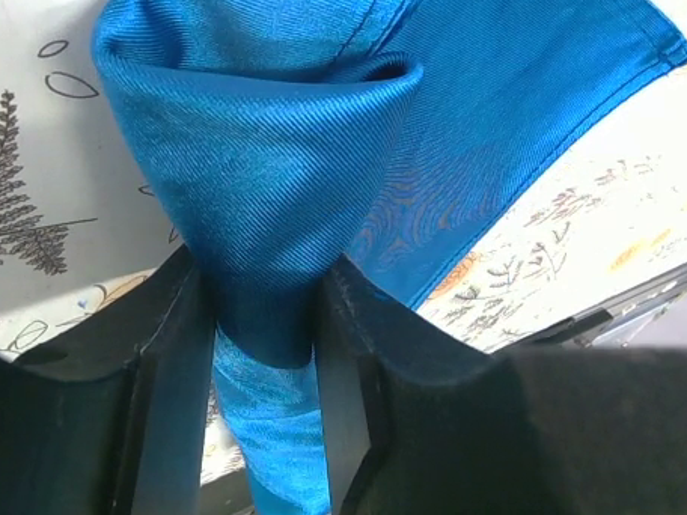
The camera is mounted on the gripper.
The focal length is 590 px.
Sideways move to line up with the blue cloth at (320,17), please.
Answer:
1.1 cm right
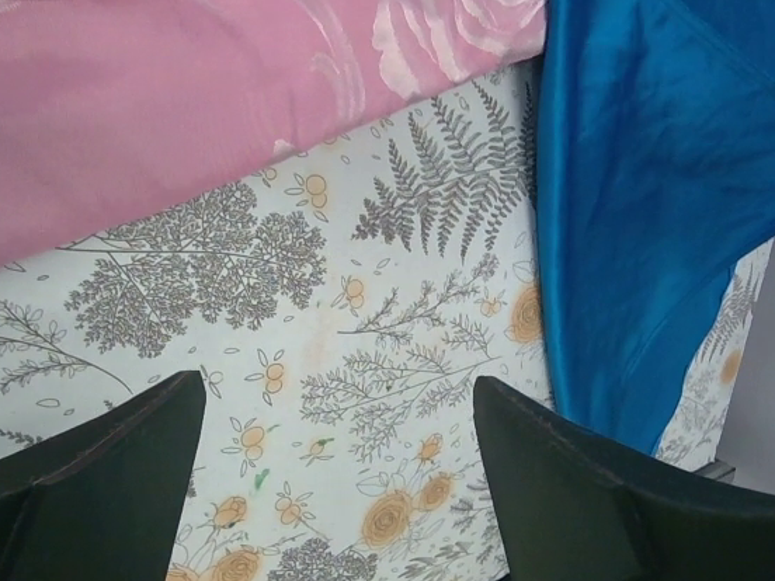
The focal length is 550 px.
Sideways move to line up with the cloth at (671,93), please.
Answer:
22.4 cm right
